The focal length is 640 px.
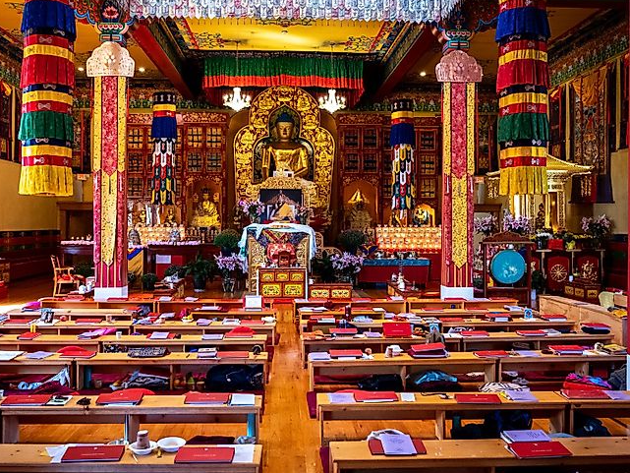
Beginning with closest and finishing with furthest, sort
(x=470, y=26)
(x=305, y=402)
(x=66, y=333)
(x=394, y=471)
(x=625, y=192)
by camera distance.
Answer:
(x=394, y=471)
(x=305, y=402)
(x=66, y=333)
(x=470, y=26)
(x=625, y=192)

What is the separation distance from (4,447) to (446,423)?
293 cm

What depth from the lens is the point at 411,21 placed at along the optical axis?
1020 centimetres

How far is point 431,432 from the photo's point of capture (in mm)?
4745

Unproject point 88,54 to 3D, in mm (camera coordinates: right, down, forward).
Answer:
(-5335, -4291, 14785)

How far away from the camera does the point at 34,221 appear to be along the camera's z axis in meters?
16.1

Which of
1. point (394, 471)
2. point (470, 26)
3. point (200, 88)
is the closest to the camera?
point (394, 471)

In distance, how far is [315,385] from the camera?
5783mm

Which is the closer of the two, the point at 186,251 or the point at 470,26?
the point at 470,26

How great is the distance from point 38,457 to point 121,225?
748 cm

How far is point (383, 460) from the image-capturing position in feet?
9.25

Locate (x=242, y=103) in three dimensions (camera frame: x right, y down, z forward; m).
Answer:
(-1.77, -3.23, 15.39)

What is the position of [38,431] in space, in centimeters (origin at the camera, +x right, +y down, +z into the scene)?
(-203, 143, 460)

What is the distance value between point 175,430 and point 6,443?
1.65 m

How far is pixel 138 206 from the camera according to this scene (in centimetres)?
1764

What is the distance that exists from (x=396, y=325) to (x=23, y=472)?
12.4 feet

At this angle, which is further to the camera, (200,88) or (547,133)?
(200,88)

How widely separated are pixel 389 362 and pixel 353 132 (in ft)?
45.8

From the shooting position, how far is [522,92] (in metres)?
7.65

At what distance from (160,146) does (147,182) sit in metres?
3.65

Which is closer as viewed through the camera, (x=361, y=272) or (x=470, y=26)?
(x=470, y=26)

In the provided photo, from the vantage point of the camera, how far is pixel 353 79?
1523 cm

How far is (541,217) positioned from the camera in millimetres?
14859
